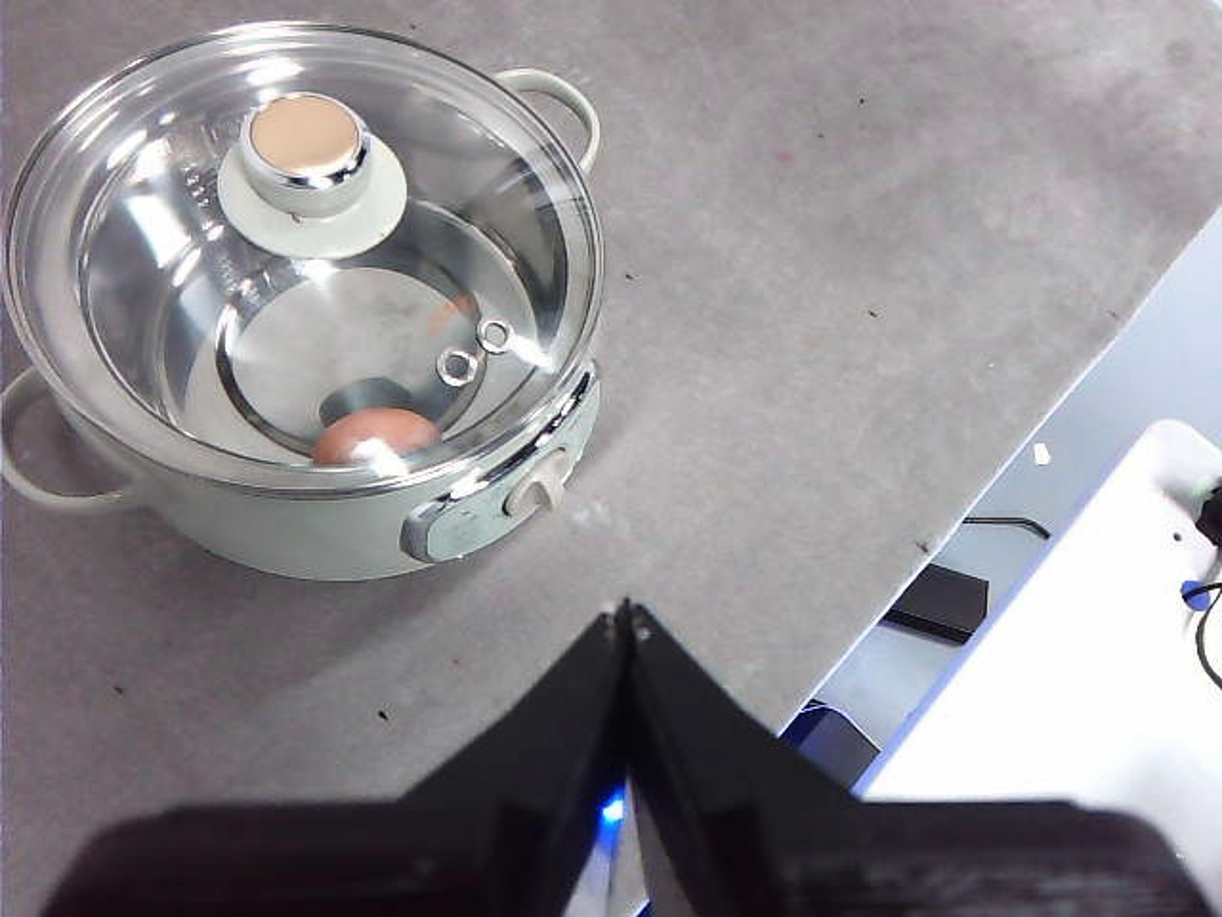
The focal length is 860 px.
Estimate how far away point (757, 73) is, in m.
0.654
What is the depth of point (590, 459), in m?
0.509
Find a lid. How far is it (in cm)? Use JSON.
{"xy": [308, 249], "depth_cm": 34.1}
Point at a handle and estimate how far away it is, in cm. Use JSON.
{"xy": [524, 81], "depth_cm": 45.0}
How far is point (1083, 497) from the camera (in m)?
0.554
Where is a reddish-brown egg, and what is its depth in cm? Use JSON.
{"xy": [371, 430], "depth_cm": 38.1}
